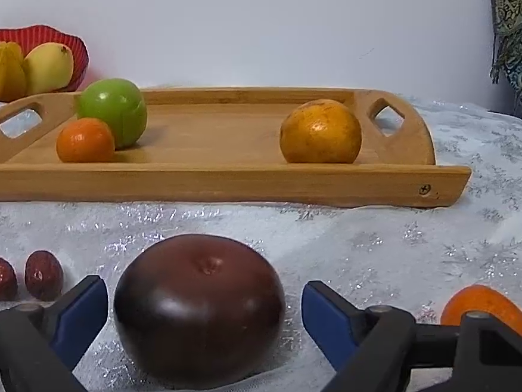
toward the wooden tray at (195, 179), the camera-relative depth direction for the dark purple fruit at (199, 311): farther
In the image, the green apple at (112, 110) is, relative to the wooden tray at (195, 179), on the left.
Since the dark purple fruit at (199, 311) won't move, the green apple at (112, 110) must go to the right in the image to meet it.
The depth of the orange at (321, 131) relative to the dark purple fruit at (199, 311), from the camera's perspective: farther.
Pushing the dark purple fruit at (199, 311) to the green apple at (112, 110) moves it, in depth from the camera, farther
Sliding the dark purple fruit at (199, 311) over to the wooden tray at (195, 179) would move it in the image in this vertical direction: up.
